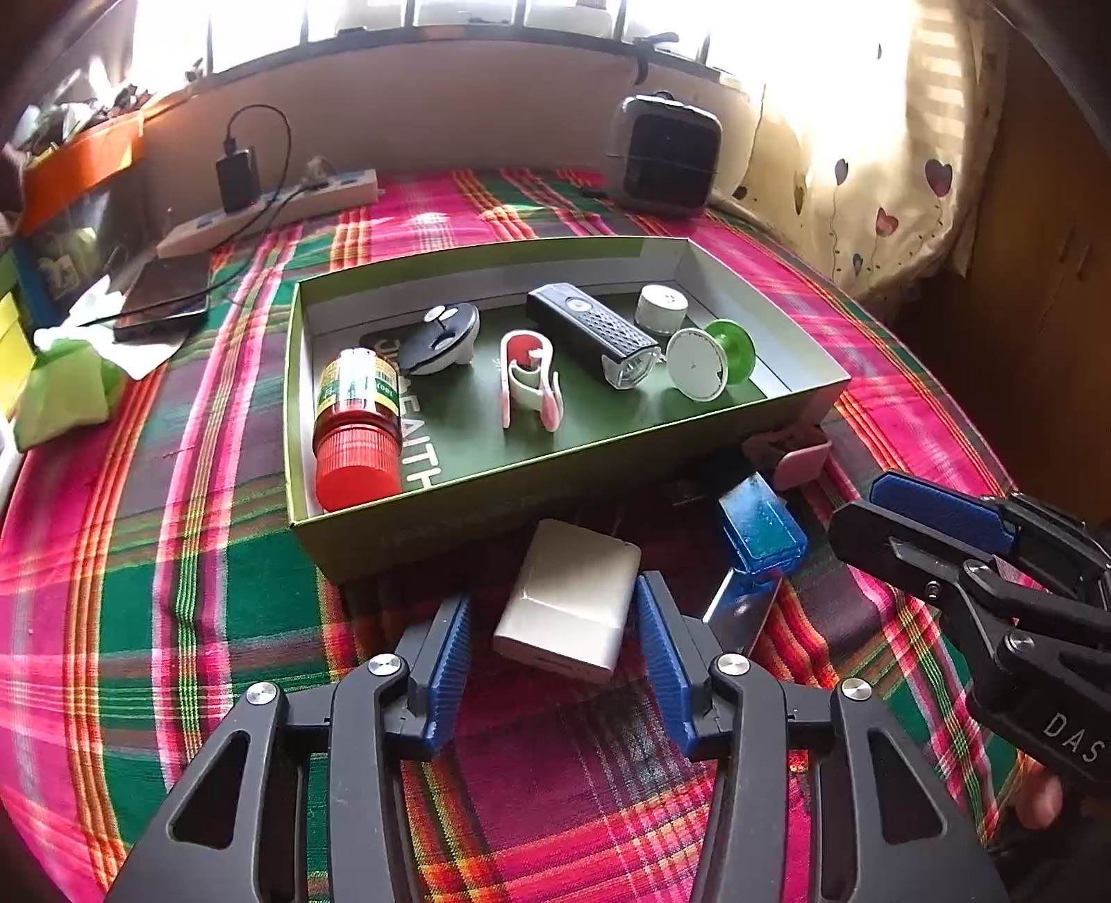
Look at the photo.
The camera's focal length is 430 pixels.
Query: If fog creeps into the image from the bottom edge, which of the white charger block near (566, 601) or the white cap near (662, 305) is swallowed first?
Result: the white charger block
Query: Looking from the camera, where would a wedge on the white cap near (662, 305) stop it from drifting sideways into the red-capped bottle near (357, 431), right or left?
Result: left
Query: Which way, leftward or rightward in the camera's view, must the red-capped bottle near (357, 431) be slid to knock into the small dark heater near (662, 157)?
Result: rightward
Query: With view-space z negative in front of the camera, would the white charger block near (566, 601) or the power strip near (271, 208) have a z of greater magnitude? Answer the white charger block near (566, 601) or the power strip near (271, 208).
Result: the power strip
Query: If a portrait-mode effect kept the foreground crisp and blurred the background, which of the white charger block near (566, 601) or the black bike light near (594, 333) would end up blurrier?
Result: the black bike light
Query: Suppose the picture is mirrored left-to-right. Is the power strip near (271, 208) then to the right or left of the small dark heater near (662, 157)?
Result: right
